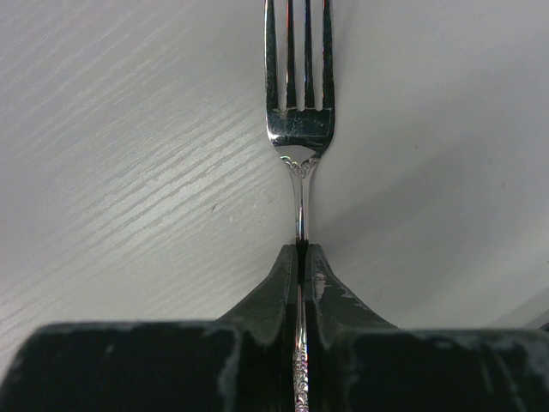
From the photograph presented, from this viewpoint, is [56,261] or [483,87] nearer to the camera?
[483,87]

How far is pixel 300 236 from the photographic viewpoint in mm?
148

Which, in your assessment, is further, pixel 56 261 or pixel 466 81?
pixel 56 261

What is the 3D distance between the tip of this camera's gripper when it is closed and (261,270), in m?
0.019

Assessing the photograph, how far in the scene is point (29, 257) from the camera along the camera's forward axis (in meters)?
0.158

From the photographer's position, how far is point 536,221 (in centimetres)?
14.2

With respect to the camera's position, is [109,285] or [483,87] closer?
[483,87]

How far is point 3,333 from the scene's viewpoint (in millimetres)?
163

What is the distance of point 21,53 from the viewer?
0.488 feet

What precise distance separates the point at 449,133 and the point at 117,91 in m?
0.130

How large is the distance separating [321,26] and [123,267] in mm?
123

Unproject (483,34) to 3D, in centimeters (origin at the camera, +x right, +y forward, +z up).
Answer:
(8.0, 13.5, 6.6)

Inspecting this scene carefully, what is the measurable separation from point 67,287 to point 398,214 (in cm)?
13.8

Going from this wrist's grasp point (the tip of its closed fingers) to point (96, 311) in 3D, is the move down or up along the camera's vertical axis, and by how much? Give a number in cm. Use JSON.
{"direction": "down", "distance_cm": 2.4}

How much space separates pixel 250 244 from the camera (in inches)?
5.95

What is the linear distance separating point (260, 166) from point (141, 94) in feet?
0.175

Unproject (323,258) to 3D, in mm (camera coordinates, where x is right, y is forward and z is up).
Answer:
(17, 125, -18)

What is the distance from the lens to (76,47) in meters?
0.147

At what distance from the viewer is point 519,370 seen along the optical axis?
29 mm

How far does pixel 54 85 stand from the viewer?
149 mm

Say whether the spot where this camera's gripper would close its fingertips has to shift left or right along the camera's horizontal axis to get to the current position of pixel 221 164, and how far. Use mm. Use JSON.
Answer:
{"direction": "left", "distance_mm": 32}

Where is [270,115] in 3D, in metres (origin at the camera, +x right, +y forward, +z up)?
(-0.001, 0.143, 0.035)

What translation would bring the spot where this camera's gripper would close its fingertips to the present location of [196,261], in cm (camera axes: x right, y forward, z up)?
(-4.3, 0.5, -0.3)

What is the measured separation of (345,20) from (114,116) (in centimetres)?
9.6

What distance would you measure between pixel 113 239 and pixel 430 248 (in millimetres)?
128
